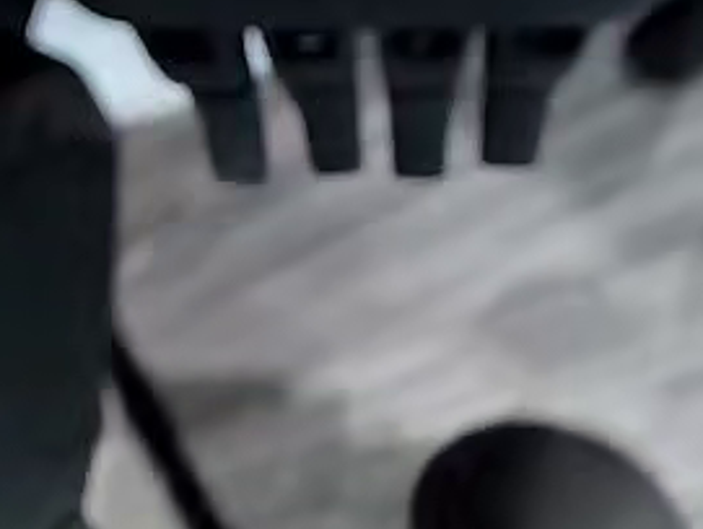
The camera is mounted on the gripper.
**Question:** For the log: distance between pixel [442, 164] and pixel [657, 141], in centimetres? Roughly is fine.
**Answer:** 47

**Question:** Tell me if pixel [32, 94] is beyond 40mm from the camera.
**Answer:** yes

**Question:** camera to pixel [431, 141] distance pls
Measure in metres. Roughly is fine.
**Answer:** 0.15

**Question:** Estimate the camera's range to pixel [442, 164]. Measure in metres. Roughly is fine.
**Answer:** 0.16

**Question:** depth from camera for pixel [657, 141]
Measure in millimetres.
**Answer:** 569

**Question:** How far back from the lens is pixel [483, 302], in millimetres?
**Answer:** 656

